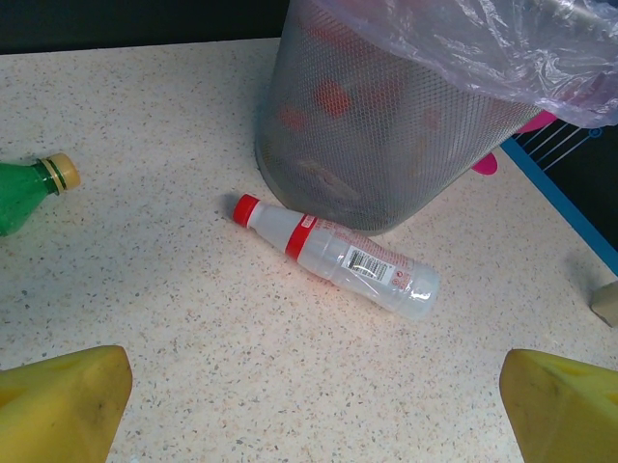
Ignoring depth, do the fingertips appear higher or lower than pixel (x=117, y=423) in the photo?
Higher

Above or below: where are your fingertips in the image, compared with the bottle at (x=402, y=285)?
Below

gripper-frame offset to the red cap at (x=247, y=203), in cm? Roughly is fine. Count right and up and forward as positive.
-7, -7, 27

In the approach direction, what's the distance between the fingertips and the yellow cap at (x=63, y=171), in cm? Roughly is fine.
22

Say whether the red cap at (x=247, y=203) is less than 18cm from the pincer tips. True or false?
False

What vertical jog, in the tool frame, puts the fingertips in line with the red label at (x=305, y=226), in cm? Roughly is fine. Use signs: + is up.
-8

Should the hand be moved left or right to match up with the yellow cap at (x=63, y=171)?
left

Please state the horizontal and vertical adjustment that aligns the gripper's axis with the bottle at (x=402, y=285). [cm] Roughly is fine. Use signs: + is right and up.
8, -13

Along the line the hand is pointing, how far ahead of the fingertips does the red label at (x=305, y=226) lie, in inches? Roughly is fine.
10

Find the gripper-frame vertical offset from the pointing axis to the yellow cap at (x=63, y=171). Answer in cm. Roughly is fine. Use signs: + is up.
-2

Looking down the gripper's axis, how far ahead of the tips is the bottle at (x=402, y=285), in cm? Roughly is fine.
21

